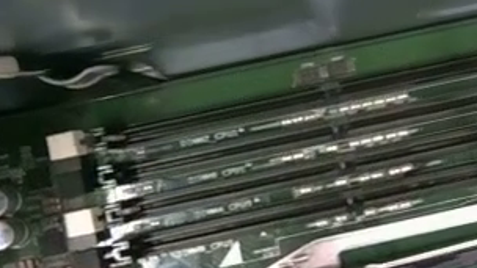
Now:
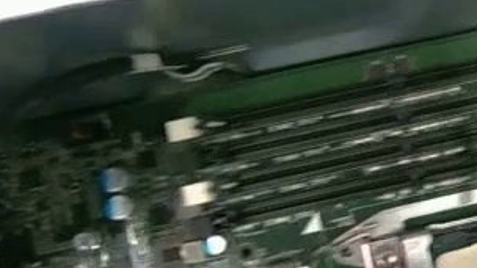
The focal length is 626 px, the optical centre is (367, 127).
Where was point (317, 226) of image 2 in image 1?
[237, 258]
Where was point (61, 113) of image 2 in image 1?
out of view
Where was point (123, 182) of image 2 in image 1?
[3, 206]
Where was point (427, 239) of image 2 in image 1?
out of view
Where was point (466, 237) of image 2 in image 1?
out of view
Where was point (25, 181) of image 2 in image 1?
out of view
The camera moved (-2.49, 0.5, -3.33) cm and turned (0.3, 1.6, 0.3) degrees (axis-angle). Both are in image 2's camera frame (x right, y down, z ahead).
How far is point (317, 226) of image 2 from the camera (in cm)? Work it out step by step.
In image 1: (237, 258)
Lens distortion: small
With the camera's turn undone = (237, 258) rotated by (-0.3, -1.6, -0.3) degrees = (219, 263)
Parallax in x = 219 - 317 = -98 px
Pixels from centre = 219 - 367 = -148 px
Depth = (focal length * move right - pixels from centre * move ahead) / parallax = (626 * (-2.49) - (-148) * (-3.33)) / (-98) = (-1558.74 - 492.84) / (-98) = -2051.58 / (-98) = 20.9 cm
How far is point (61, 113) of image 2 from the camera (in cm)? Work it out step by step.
In image 1: out of view, so can't triangulate
Depth ≈ 20.1 cm
